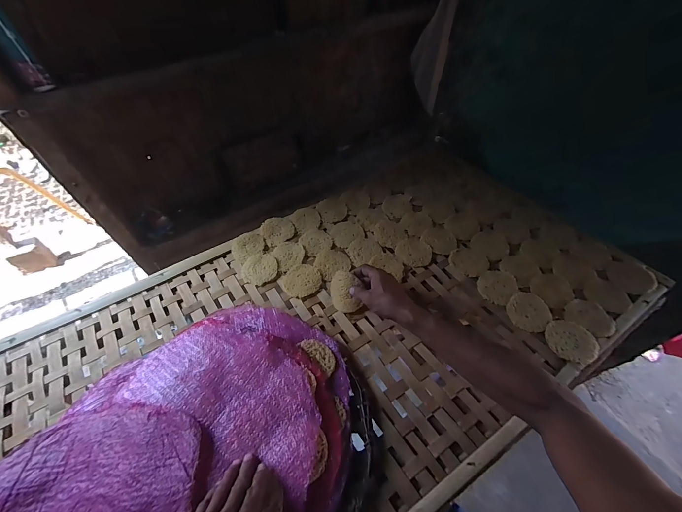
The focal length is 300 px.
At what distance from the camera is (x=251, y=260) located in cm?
66.3

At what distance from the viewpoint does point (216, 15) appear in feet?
2.23

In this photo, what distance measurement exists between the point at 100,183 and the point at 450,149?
0.92m

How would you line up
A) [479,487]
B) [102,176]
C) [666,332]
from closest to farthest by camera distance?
[102,176] < [666,332] < [479,487]

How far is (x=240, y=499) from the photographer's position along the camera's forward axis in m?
0.34

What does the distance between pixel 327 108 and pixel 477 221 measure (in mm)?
598

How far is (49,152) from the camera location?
59.4 cm

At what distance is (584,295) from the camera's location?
58.1cm

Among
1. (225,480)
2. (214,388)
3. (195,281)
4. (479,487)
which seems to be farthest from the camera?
(479,487)

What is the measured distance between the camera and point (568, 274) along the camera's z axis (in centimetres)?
60.6

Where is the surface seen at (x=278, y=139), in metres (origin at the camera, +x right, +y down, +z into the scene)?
(-0.194, -0.360, 0.932)

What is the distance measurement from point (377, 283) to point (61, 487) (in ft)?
1.77

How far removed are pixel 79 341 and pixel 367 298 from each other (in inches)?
21.62

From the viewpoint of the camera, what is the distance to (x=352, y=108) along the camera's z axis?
40.10 inches

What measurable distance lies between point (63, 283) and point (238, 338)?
6.457 ft

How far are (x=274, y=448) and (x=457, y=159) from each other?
2.713 feet

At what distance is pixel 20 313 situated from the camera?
5.359 ft

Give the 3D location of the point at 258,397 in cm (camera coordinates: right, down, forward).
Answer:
(-12.6, 21.6, 46.1)

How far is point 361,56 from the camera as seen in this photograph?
0.93m

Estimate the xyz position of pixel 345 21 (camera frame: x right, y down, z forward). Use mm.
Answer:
(13, -657, 845)

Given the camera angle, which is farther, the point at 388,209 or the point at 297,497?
the point at 388,209

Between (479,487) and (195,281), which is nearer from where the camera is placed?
(195,281)

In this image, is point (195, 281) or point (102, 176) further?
point (102, 176)
